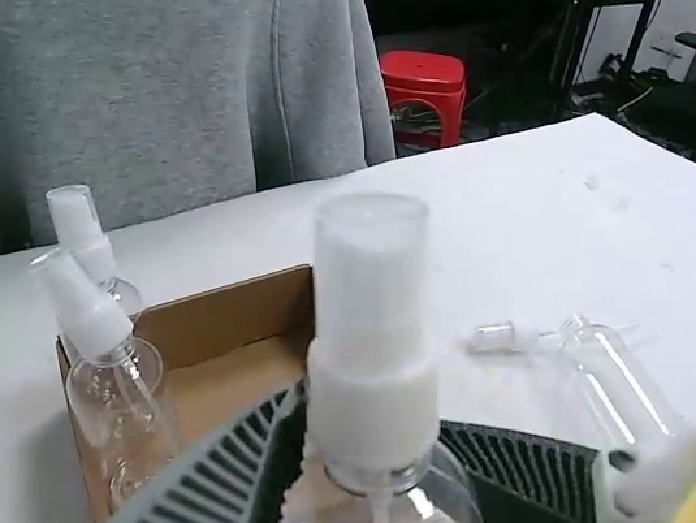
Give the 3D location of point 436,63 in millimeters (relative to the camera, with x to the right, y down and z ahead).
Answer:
(289, -647, 1930)

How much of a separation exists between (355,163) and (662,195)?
31.2 cm

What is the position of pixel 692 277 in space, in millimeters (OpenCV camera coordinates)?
(285, 13, 483)

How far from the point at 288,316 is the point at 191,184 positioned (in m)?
0.188

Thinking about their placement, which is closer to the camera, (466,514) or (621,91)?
(466,514)

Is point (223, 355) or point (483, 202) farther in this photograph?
point (483, 202)

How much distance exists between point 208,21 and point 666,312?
41.6 cm

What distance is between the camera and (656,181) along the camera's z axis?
617mm

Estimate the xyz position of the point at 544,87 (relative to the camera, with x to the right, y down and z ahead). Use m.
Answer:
(0.811, -0.717, 2.437)

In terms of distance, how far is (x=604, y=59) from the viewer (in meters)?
2.569

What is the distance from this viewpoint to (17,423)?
0.351 meters

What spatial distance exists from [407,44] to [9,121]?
2064mm

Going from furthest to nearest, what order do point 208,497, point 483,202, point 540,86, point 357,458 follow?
1. point 540,86
2. point 483,202
3. point 357,458
4. point 208,497

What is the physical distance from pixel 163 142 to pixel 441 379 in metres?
0.296

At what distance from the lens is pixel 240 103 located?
51.1cm

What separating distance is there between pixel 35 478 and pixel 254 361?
140 mm

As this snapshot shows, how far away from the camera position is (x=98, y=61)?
433 millimetres

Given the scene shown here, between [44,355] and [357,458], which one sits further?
[44,355]

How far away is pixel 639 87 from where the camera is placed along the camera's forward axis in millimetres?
2446

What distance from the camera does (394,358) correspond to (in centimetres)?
10.3

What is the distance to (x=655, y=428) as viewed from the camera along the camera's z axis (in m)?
0.362

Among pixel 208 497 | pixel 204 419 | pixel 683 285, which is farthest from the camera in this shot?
pixel 683 285

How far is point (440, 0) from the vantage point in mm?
2252
